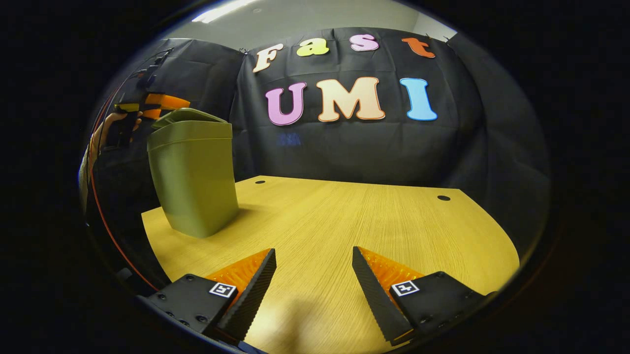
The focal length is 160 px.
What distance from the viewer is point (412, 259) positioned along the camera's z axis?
0.225 metres

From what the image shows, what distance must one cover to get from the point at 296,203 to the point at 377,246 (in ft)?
1.022

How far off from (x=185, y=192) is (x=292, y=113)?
0.811 metres

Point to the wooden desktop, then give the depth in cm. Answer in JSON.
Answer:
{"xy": [354, 221], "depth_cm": 38.7}

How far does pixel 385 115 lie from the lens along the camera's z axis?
0.647 meters

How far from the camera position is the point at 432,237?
272 mm

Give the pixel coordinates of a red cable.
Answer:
[102,216]

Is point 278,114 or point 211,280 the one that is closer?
point 211,280

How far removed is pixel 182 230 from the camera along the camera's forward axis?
31.4 cm

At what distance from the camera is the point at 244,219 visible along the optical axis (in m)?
0.423

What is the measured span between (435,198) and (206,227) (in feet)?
2.419

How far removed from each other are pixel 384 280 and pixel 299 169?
0.898m

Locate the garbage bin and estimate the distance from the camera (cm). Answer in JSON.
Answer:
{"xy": [194, 179], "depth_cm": 27.1}

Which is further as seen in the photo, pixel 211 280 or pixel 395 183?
pixel 395 183

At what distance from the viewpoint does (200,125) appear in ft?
0.806

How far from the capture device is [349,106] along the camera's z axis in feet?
2.329

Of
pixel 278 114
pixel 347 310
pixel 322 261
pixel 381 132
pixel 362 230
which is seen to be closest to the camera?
pixel 347 310

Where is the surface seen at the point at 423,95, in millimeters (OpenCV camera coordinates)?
(550, -548, 512)

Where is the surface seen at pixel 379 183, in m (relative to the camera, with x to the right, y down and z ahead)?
(0.339, -0.055, 0.773)

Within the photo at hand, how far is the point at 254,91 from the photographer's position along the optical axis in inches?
35.13
